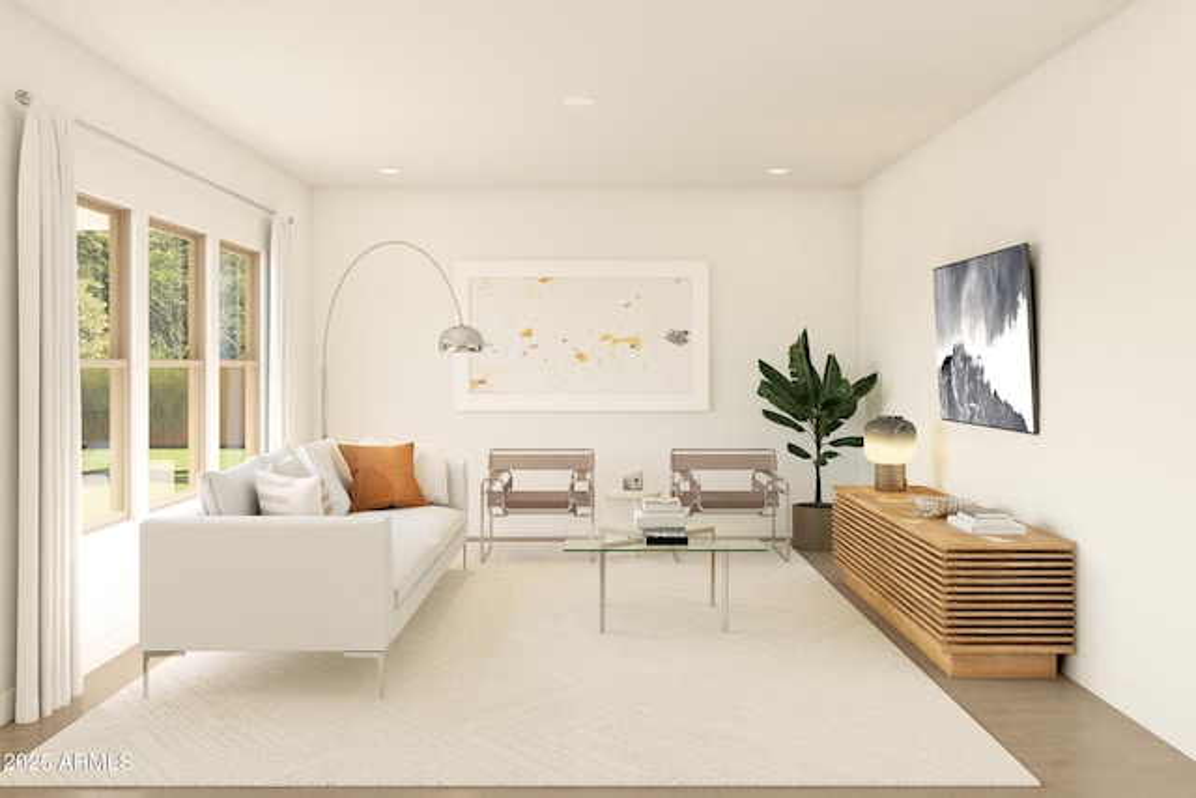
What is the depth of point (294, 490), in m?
4.582
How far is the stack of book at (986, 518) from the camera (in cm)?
441.8
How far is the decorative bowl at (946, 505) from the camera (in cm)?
495.3
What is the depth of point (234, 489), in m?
4.443
